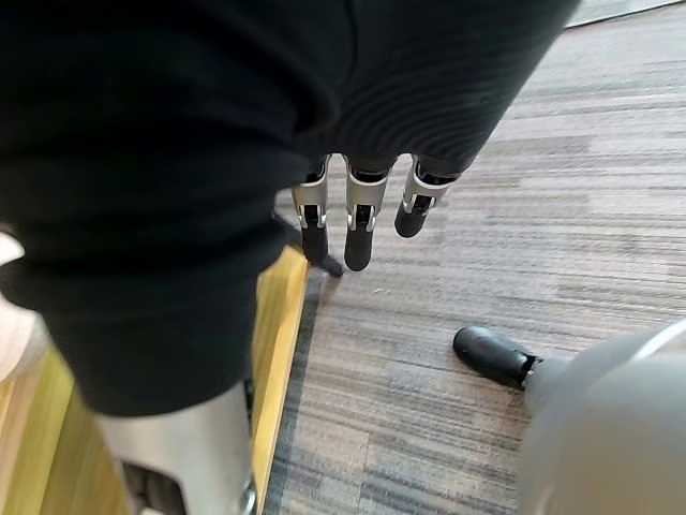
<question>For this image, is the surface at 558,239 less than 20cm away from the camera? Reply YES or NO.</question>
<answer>NO.</answer>
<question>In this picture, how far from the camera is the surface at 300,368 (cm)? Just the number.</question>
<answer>61.7</answer>
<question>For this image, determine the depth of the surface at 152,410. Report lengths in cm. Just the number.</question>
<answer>5.3</answer>
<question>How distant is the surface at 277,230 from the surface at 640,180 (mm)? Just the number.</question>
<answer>656</answer>
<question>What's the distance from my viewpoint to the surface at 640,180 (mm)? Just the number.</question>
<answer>489</answer>
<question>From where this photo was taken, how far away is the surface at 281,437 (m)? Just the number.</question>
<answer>0.597</answer>
